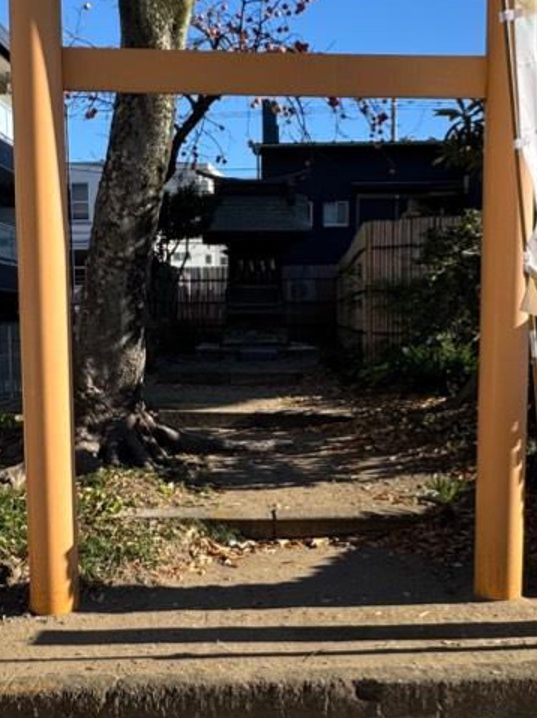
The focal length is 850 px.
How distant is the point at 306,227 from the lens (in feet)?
69.4

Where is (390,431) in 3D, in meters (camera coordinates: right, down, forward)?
(1.29, 0.78, 8.96)

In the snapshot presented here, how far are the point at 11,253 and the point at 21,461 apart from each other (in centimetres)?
1731

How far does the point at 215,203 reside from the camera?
2152 centimetres

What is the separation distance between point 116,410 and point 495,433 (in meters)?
3.73

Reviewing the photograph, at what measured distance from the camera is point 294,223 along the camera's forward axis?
21152mm

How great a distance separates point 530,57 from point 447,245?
483 cm

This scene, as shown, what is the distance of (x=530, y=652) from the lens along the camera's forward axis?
3.64 meters

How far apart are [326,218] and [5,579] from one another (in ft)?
77.2

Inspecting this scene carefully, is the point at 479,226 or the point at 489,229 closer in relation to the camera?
the point at 489,229

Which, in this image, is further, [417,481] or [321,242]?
[321,242]

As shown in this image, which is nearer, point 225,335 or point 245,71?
point 245,71

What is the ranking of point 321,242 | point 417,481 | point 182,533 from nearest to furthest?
1. point 182,533
2. point 417,481
3. point 321,242

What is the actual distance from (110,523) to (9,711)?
2152 mm

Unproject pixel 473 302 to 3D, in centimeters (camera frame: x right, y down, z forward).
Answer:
(194, -53, 809)

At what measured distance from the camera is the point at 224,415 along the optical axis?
33.2 feet

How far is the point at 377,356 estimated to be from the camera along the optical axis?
13737mm

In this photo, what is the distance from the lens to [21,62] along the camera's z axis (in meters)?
3.94

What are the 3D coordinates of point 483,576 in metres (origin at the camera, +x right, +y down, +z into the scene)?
(1.11, 1.12, 4.35)

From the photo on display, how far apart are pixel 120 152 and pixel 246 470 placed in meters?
2.87

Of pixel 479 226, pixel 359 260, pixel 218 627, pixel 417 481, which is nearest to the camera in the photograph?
pixel 218 627

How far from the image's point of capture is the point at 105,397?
7.03m

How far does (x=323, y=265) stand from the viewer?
25411mm
